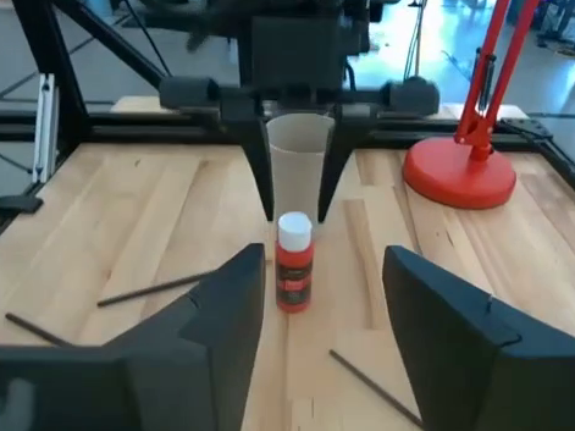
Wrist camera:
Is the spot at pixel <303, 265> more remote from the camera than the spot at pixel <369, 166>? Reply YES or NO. NO
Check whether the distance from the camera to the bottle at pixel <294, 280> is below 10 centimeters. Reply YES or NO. NO
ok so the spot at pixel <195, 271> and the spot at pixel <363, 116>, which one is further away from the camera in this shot The spot at pixel <195, 271>, it's more distant.
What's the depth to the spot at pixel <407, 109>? The depth is 25.3 centimeters.
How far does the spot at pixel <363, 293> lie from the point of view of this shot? The spot at pixel <363, 293> sits about 39.0 centimeters away.
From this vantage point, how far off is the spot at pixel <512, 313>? The depth is 6.9 centimeters.
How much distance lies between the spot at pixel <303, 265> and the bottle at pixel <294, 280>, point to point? It comes to 1.7 centimeters.
